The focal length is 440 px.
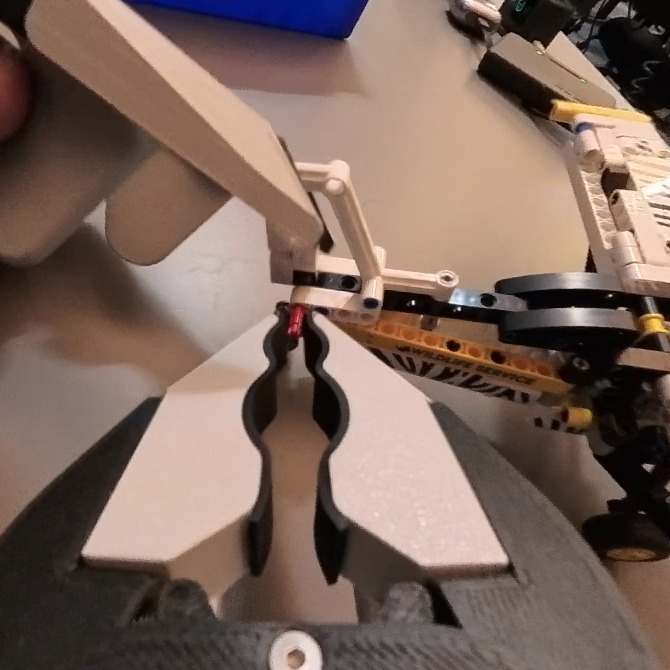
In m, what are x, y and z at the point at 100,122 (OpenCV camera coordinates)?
(-0.048, -0.043, 0.087)

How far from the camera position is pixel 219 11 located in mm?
317

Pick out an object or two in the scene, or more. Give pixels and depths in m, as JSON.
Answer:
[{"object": "grey table", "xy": [427, 123], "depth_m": 0.367}, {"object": "white brick-built model", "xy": [661, 238], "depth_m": 0.186}, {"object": "small red pin", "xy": [295, 322], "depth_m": 0.137}, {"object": "yellow beam", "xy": [456, 346], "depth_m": 0.166}]

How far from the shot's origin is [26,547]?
0.197ft

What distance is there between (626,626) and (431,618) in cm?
2.5

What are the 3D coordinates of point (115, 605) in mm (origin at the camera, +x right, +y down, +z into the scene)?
(-29, 36, 54)

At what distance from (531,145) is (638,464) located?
1.124 feet

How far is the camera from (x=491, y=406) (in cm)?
23.3

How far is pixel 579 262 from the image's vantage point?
349mm

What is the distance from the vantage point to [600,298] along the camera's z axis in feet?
0.54

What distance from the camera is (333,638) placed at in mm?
50

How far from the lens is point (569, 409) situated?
164 mm

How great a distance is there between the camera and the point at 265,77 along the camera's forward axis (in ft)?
1.00
